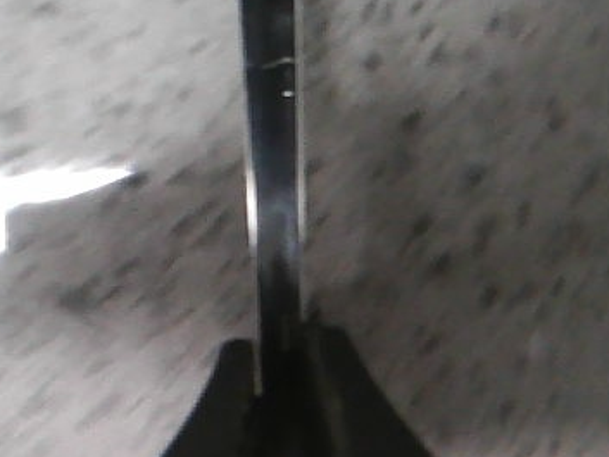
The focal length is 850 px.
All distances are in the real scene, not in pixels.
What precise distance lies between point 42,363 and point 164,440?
0.023 metres

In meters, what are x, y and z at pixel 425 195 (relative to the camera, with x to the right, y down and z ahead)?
(0.017, -0.005, 0.122)

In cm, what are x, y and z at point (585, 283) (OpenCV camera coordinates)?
(4.1, 0.8, 12.6)

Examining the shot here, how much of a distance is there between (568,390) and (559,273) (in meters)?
0.019

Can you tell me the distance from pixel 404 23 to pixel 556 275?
0.043 m

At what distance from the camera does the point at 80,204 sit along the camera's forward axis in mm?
123

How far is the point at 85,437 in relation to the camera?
0.444ft

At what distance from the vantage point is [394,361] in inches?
5.13

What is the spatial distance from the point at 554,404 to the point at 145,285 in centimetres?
6.4

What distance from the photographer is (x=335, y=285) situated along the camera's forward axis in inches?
4.98

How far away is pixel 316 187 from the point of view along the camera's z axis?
0.122m

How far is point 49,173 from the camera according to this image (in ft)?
0.399

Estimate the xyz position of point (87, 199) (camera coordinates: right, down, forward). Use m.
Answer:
(-0.032, -0.004, 0.123)

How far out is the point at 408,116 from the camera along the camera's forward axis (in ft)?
0.387

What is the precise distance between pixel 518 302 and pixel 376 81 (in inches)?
1.53

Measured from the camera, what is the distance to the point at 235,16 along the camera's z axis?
114 millimetres

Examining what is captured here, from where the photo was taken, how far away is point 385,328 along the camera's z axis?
0.129m

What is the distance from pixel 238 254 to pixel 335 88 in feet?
0.093
